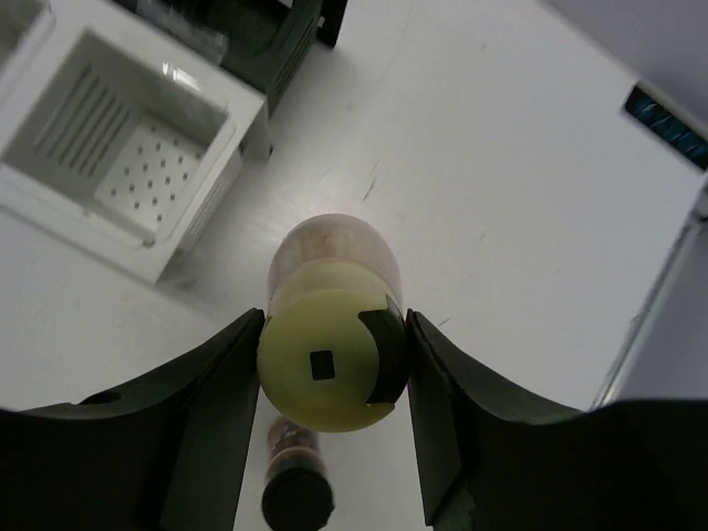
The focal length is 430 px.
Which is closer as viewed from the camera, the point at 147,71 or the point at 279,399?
the point at 279,399

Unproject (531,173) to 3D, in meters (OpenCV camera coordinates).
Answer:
(0.156, -0.087, 0.380)

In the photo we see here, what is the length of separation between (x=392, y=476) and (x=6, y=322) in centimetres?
31.8

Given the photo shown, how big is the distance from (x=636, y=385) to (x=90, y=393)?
47.7 centimetres

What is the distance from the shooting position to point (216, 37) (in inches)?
8.22

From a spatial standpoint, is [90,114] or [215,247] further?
[215,247]

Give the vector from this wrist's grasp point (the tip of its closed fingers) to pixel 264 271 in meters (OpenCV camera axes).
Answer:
(-0.064, -0.017, 0.191)

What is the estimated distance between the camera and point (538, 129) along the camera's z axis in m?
0.38

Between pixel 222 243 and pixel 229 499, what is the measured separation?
25.1 cm

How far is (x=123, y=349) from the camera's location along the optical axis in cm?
32.3

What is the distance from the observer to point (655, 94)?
40.1 centimetres

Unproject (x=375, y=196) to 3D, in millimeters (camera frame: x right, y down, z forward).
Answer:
(17, -62, 356)

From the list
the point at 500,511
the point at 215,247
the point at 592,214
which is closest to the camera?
the point at 500,511

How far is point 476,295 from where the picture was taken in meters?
0.37

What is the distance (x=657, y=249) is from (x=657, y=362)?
10.9cm

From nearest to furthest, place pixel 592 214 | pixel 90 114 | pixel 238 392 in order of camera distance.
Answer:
pixel 238 392 < pixel 90 114 < pixel 592 214

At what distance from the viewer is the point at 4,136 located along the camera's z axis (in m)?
0.19

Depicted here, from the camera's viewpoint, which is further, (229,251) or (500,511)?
(229,251)

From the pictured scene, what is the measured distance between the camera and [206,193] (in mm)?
209

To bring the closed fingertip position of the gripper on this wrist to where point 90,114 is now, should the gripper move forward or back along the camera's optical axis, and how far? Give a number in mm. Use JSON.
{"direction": "forward", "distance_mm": 93}

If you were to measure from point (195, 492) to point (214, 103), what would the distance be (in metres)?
0.18

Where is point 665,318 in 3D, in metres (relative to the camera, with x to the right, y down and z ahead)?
(0.306, 0.045, 0.420)

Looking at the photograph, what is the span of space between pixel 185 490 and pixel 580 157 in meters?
0.41

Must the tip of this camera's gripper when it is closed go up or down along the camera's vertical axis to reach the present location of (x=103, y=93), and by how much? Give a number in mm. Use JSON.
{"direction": "up", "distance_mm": 117}

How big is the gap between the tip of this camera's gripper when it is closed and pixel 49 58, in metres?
0.18

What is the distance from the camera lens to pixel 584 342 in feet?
1.29

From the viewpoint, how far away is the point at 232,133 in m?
0.21
